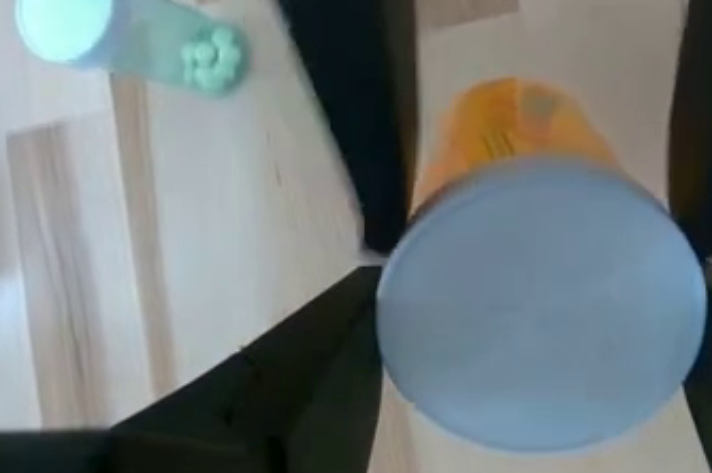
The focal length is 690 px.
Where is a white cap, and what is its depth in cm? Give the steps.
Pixel: (542, 286)
Edge pixels: (378, 304), (704, 304)
Span in pixels = 704 - 378 = 326 px
Real span ≈ 4.3 cm
Distance from the camera = focal length * real span / span in pixels = 690 * 4.3 / 326 = 9.1 cm
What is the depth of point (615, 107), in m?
0.18
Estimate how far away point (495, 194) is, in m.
0.09
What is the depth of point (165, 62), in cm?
18.4
